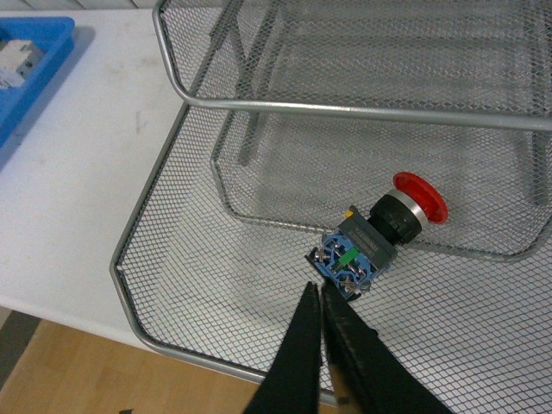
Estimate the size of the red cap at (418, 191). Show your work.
True span ≈ 3.6 cm
Opposite edges: (399, 172), (446, 218)
Span in the image = √((446 - 399)² + (218 - 172)²) = 66 px
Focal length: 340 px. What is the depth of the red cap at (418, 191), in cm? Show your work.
Depth = focal length · true span / span in the image = 340 · 3.6 / 66 = 18.5 cm
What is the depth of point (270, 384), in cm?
6.4
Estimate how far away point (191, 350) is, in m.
0.188
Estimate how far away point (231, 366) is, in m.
0.179
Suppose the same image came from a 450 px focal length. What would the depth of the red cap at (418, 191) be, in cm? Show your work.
Depth = focal length · true span / span in the image = 450 · 3.6 / 66 = 24.5 cm
